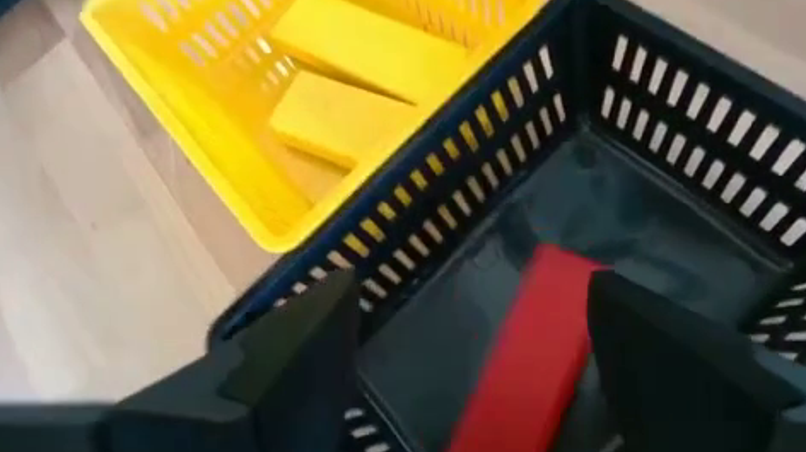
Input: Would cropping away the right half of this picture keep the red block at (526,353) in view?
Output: no
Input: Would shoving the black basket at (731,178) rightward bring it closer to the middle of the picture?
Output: no
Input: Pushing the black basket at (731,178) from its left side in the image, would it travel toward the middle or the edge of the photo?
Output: the edge
